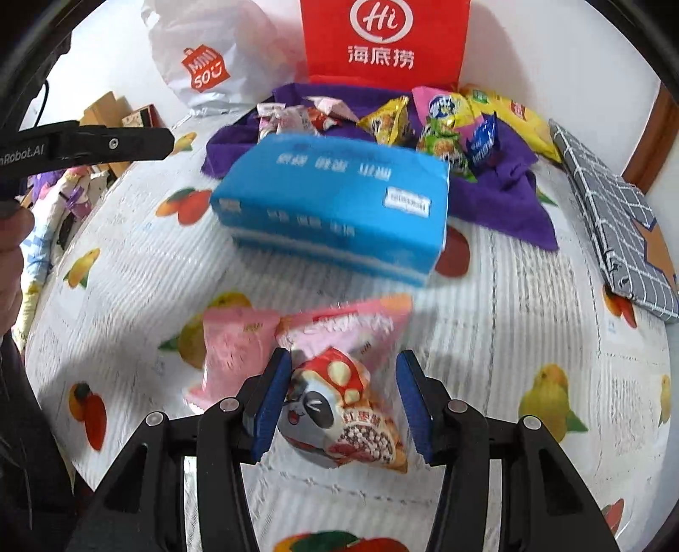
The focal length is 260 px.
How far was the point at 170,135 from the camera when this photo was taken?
3.92 inches

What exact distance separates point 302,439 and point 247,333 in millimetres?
62

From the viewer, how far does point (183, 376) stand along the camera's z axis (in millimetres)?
145

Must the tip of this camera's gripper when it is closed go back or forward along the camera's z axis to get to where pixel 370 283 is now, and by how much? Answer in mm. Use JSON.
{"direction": "forward", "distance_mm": 53}

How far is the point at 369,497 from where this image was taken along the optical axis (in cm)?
11.2

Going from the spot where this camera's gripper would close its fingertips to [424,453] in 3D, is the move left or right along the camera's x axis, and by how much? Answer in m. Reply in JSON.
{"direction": "right", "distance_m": 0.023}

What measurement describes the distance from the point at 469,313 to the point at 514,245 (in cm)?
9.0

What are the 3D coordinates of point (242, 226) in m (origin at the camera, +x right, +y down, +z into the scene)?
(-0.072, -0.045, 0.172)

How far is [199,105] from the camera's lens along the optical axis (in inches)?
13.30

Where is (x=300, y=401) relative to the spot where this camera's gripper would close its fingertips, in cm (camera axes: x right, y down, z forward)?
(-1.8, 0.7, -3.5)

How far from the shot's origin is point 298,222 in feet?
0.493

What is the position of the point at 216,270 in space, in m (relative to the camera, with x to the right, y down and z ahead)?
(-0.103, -0.015, 0.191)

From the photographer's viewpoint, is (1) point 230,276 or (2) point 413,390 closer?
(2) point 413,390

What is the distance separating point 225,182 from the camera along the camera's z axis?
15.7 cm

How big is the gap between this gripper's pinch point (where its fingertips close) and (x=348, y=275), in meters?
0.073

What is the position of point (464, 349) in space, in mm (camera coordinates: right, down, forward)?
(80, 40, 157)

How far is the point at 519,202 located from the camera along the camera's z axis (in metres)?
0.175

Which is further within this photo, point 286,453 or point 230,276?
point 230,276

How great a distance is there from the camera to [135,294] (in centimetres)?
18.1

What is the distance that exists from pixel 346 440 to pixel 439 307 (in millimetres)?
113

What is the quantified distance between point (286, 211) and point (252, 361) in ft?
0.282

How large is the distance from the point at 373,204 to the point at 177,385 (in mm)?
172

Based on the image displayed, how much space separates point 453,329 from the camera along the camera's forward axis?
16.4 cm

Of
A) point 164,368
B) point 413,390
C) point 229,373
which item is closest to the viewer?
point 413,390

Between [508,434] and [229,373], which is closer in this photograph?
[508,434]

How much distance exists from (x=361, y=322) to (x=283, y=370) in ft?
0.138

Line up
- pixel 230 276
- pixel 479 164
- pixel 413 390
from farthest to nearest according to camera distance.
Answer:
pixel 479 164, pixel 230 276, pixel 413 390
